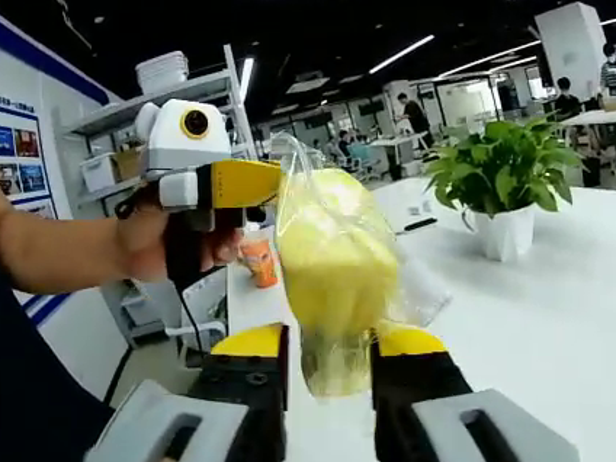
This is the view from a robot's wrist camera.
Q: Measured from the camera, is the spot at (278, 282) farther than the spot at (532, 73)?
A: no
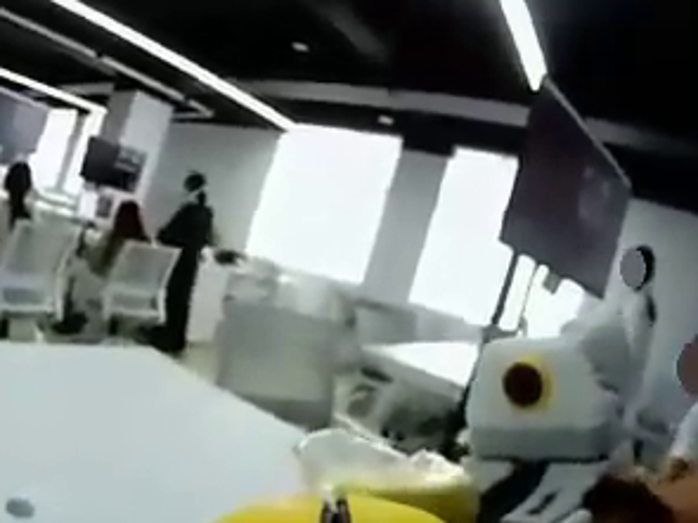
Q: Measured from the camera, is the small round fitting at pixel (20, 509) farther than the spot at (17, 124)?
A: no
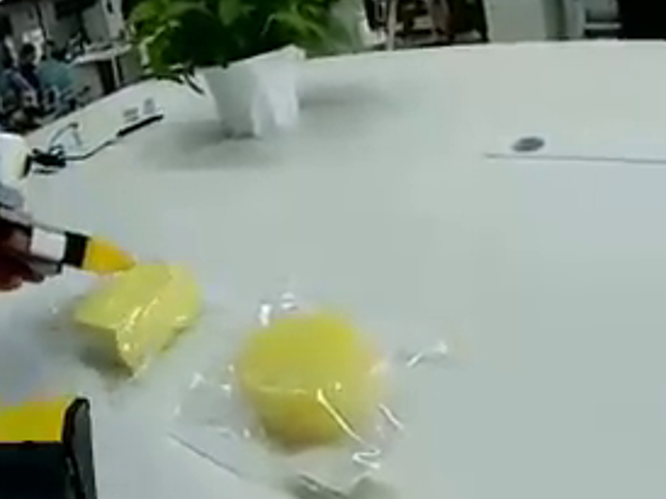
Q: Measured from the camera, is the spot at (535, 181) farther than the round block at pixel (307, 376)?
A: yes
